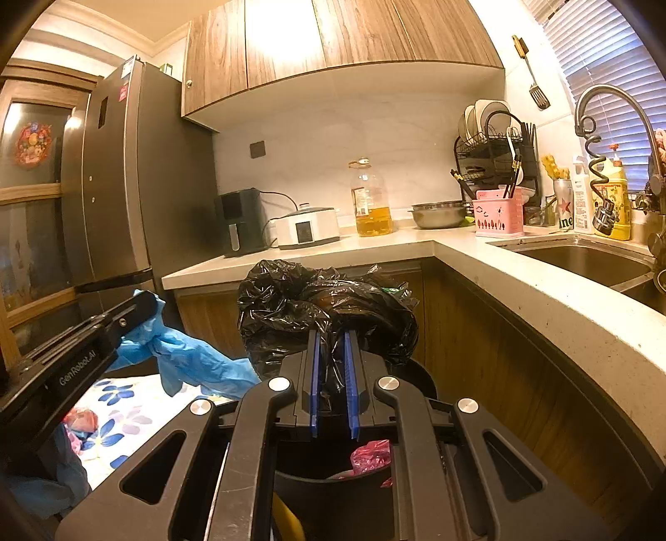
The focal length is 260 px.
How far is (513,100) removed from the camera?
29.01 inches

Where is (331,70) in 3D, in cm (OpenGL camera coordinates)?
(0.0, 82.7, -81.2)

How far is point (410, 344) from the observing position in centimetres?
13.6

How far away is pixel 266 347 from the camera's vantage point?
0.13m

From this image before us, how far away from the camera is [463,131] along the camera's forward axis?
3.013 feet

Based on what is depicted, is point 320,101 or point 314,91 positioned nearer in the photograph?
point 314,91

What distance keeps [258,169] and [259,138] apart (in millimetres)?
183

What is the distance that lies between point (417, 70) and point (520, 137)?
0.53m

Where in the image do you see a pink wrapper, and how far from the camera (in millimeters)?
(369, 456), 330 millimeters

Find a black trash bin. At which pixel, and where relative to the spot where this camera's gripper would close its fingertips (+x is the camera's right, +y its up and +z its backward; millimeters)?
[421, 375], offset (101, -81, -136)

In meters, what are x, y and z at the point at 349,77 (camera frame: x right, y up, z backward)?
(0.079, 0.861, -0.895)

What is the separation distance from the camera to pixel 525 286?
242mm

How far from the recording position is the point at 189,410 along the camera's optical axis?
6.0cm

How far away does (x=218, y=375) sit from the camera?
0.569ft

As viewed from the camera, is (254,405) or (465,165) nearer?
(254,405)

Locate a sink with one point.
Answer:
[591,258]

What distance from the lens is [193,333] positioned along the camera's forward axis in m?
0.91

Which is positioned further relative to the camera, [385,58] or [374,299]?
[385,58]

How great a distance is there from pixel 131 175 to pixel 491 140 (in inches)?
54.02

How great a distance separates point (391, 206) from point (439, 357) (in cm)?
77.1

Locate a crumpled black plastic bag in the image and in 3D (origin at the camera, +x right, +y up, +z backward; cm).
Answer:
[324,307], at (-0.3, -1.6, -12.1)
